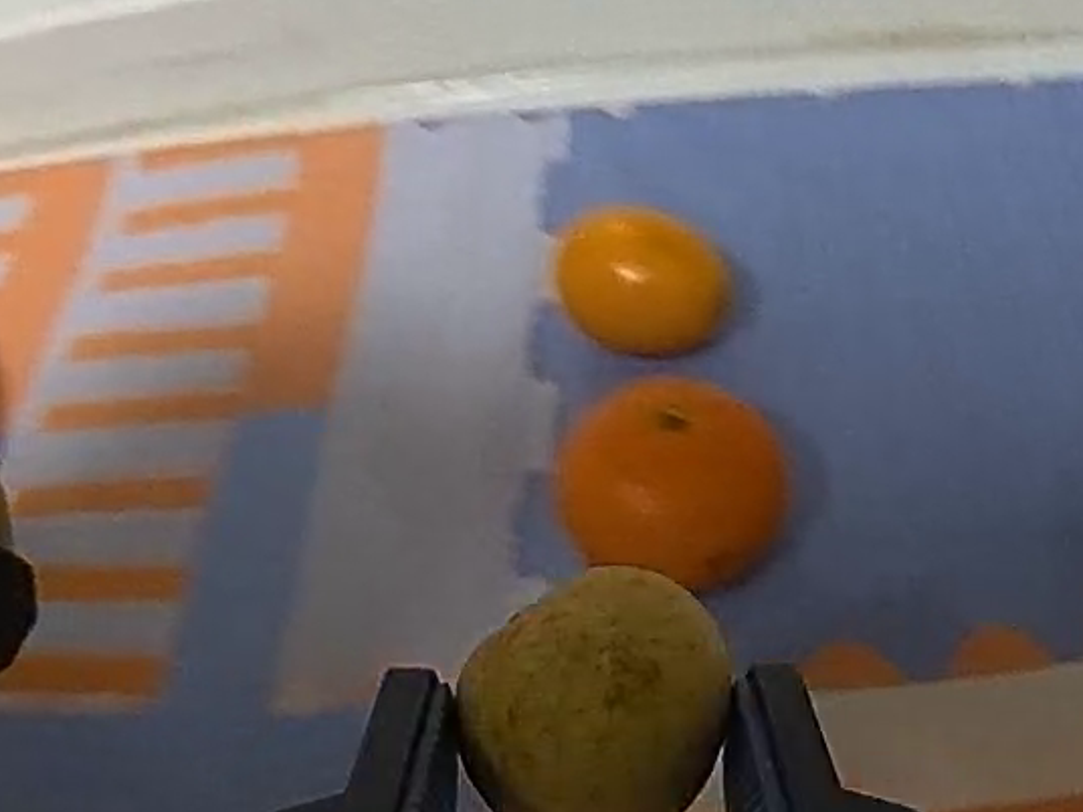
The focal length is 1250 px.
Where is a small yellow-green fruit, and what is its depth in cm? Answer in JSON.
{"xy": [597, 736], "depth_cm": 11.0}
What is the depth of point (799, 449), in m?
0.250
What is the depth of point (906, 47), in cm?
35.0
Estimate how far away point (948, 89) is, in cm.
32.8
